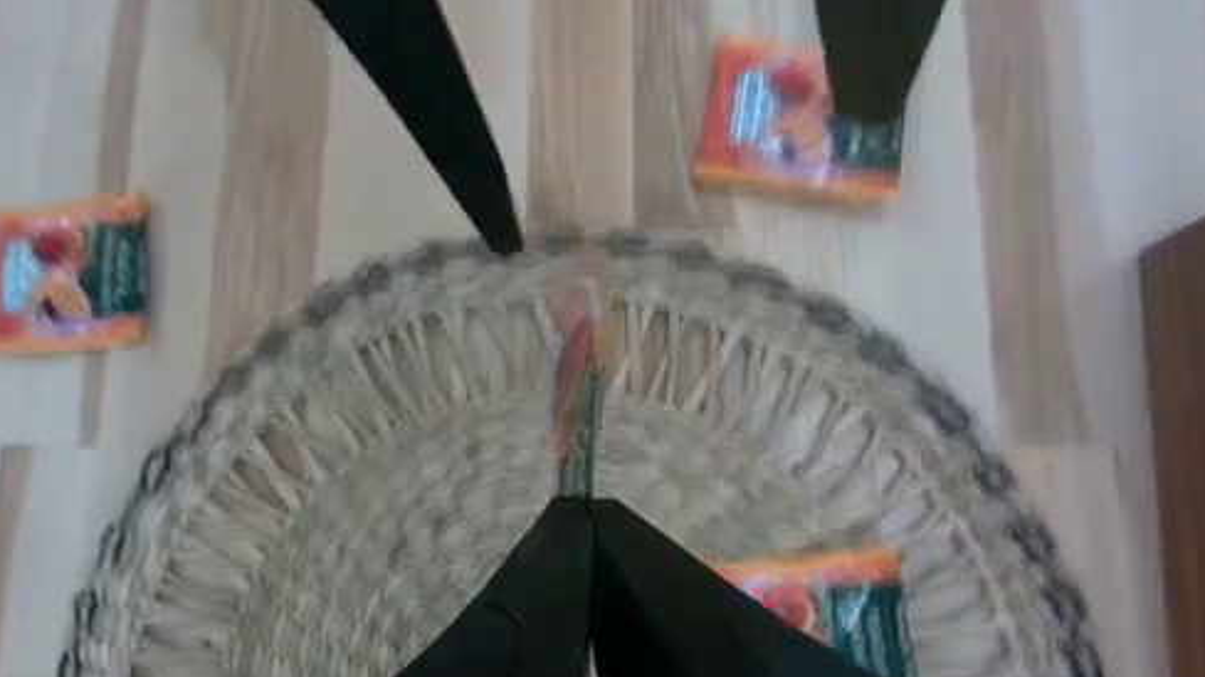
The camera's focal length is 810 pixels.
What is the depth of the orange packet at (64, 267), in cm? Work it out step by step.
Physical span ≈ 6.7 cm
Endpoints: (64, 206), (64, 352)
Span in the image = 352 − 206 = 146 px
Depth = focal length × physical span ÷ span in the image = 810 × 6.7 ÷ 146 = 37.2 cm
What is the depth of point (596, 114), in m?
0.34
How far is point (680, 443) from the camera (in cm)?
30.5
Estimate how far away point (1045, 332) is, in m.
0.30
